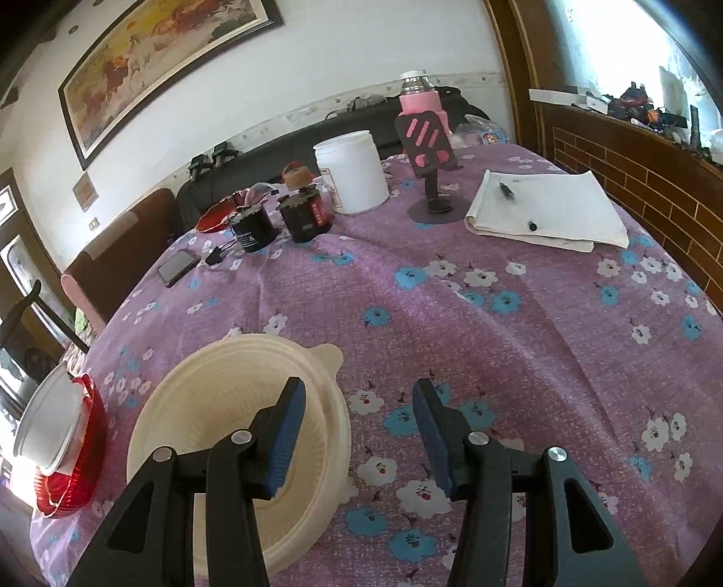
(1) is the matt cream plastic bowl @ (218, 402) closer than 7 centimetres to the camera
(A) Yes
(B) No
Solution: B
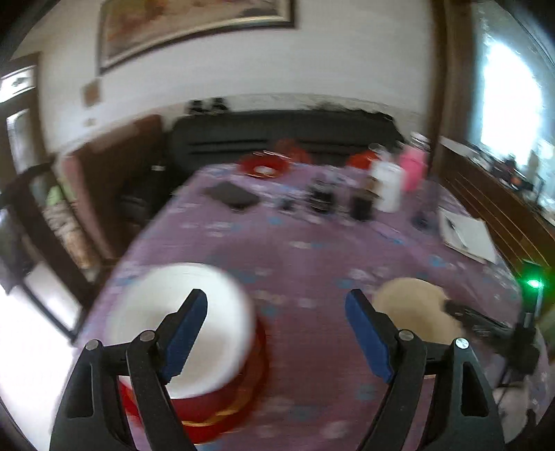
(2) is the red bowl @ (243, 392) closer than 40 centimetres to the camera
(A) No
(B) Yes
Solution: B
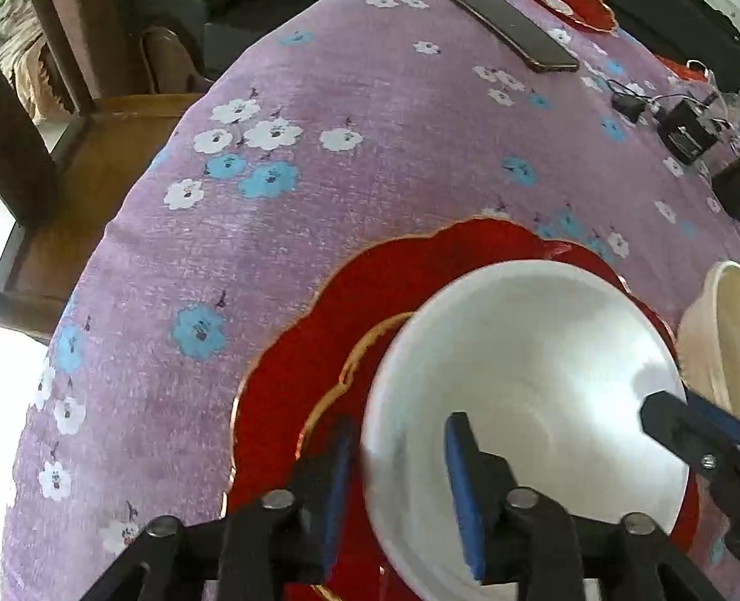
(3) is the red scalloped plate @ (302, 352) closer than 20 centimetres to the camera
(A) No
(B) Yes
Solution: B
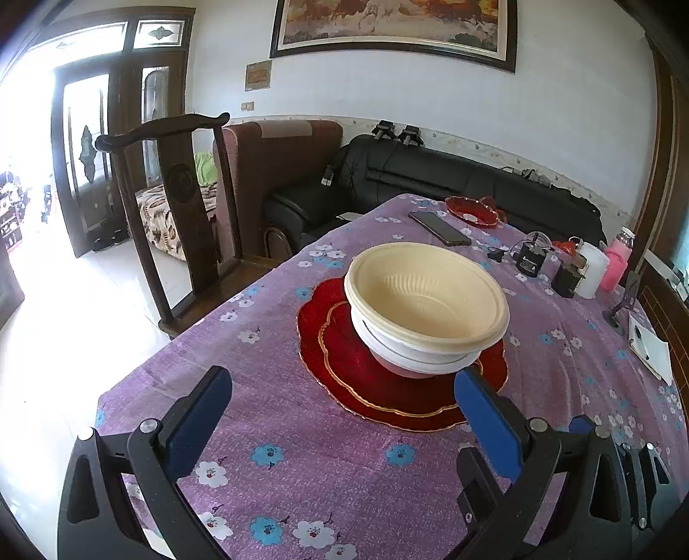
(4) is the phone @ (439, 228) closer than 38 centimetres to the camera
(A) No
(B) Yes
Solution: A
